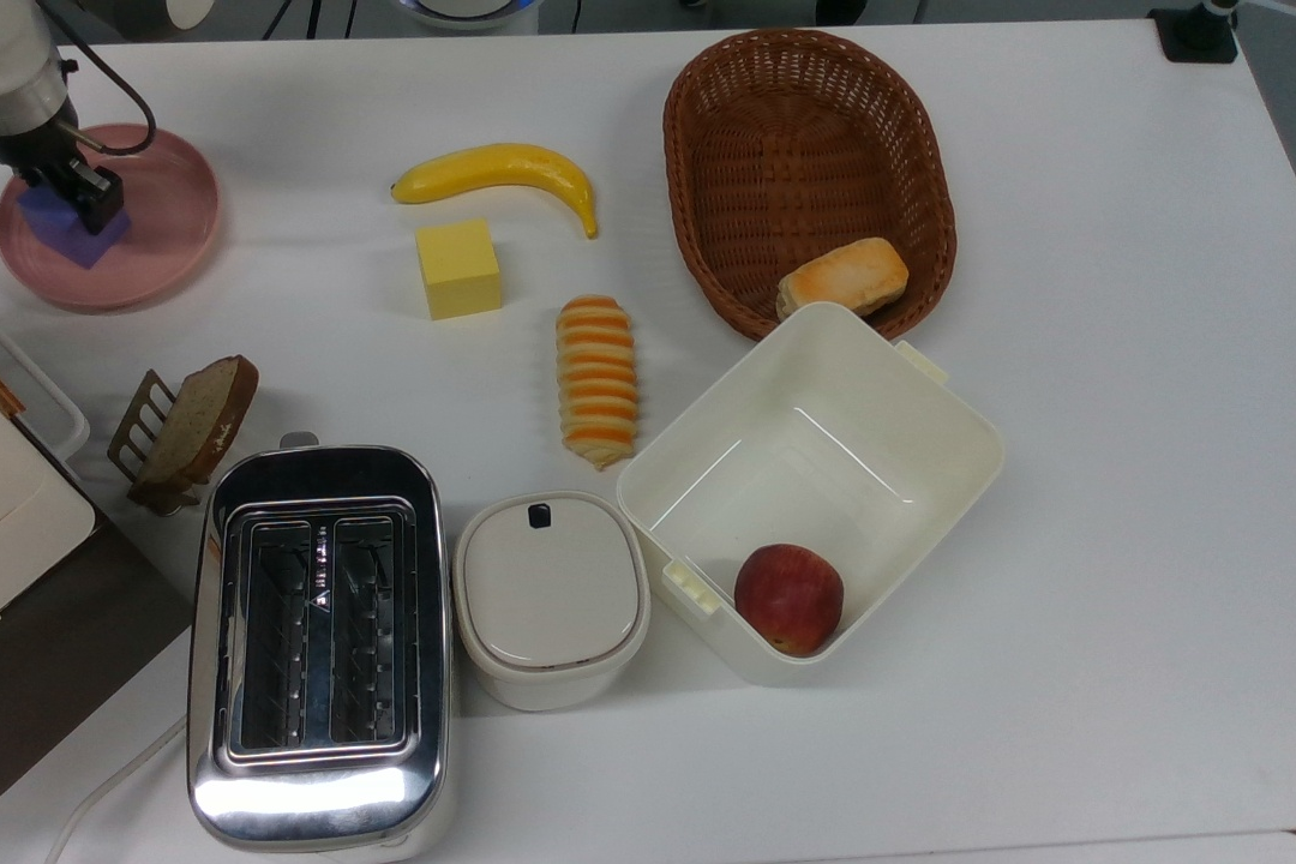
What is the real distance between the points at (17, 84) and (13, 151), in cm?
8.5
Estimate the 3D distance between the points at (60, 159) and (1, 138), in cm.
5.0
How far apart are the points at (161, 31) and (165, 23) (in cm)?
0.9
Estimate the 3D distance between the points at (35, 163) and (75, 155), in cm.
3.3
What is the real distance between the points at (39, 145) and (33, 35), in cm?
10.1
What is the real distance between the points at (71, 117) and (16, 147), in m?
0.048
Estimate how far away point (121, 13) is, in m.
0.691
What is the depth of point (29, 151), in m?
0.803
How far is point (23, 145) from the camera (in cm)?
79.5
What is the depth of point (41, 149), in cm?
80.6
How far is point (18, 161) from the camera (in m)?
0.810
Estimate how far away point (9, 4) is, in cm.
67.6
